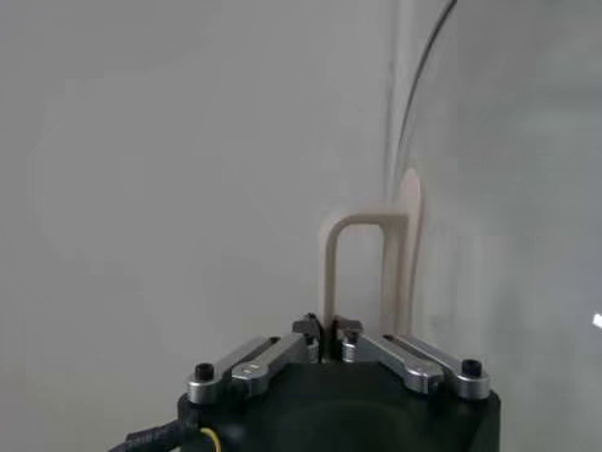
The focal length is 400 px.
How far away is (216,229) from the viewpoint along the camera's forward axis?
2.032 ft

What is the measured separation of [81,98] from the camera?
22.71 inches

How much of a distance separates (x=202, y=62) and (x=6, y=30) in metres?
0.272

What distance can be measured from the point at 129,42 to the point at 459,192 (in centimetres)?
49.1

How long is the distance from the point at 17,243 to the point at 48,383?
24.8cm

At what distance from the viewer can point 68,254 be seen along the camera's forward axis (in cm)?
63.0

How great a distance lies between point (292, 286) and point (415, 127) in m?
0.311

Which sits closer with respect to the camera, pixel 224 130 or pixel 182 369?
pixel 224 130

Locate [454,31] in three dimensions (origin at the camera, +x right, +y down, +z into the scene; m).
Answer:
(0.127, -0.161, 0.333)

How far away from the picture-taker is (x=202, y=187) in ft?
1.985

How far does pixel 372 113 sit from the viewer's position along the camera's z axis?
0.577 m

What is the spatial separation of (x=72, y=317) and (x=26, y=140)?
283 mm

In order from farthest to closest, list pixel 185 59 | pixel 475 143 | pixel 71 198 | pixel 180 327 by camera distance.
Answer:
pixel 180 327
pixel 71 198
pixel 185 59
pixel 475 143

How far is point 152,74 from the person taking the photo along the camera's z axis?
570 mm

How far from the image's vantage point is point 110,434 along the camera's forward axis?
706 millimetres

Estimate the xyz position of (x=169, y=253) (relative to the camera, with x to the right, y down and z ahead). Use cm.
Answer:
(-20.5, 4.3, 62.9)

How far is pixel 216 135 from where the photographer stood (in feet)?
1.929

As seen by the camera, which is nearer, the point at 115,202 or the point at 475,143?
the point at 475,143

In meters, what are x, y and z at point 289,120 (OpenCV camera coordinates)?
(-0.016, -0.150, 0.581)

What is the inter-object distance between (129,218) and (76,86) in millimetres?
199

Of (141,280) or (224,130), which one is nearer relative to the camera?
(224,130)

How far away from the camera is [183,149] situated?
1.944 ft

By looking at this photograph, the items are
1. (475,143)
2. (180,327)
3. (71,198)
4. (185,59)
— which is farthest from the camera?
(180,327)
